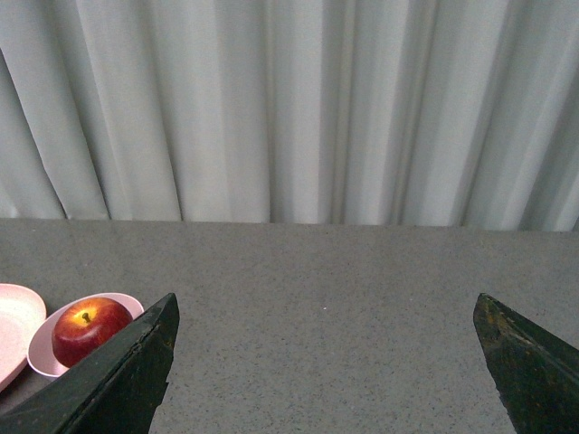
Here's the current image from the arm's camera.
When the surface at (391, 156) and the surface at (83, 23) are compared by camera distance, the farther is the surface at (391, 156).
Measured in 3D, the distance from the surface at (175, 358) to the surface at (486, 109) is 60.9 centimetres.
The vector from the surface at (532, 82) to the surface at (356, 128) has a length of 29.1 centimetres.
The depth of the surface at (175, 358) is 43.2 centimetres.
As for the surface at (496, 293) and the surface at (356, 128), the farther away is the surface at (356, 128).
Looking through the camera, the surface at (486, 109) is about 60.0 centimetres away.
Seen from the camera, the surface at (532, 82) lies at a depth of 58.6 centimetres.
